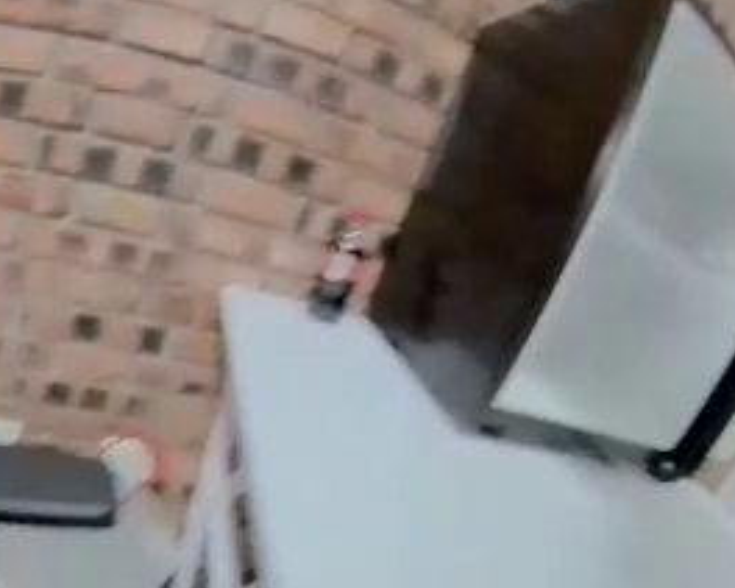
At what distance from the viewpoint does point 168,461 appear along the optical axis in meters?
0.634

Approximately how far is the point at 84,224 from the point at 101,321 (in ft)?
0.465

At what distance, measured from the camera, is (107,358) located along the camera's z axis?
21.71 inches

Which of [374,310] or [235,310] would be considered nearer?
[235,310]

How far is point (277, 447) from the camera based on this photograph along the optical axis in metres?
0.265

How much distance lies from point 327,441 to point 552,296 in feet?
0.773

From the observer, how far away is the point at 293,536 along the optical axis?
194mm

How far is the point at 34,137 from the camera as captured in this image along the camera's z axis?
1.456 feet

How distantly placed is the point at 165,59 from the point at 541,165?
1.482 ft

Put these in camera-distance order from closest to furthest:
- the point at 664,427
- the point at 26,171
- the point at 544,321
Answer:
the point at 544,321 < the point at 26,171 < the point at 664,427

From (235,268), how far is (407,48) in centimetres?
39.6

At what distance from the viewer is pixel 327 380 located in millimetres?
409

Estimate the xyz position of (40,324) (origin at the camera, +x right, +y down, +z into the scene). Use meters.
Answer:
(-0.466, 0.021, 0.499)

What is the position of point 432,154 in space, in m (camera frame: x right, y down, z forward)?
(0.097, -0.206, 0.639)

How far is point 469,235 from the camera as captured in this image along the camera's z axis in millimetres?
500

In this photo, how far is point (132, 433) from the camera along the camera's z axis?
0.595m

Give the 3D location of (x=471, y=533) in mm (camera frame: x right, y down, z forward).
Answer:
(79, 164, 264)

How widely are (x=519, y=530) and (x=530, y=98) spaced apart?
1.459 ft

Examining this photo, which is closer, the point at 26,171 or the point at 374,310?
the point at 26,171

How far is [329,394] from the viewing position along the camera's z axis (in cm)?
38.1

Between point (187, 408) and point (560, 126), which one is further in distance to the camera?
point (187, 408)

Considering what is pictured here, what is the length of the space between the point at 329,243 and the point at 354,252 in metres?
0.079

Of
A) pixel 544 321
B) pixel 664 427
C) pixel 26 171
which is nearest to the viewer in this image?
pixel 544 321
